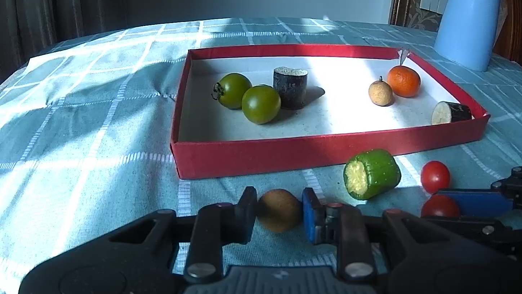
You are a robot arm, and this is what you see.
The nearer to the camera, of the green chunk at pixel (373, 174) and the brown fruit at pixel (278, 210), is the brown fruit.
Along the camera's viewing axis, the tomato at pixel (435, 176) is 17.7 centimetres out.
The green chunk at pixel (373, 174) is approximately 4.0 centimetres in width.
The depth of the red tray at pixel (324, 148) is 18.7 centimetres.
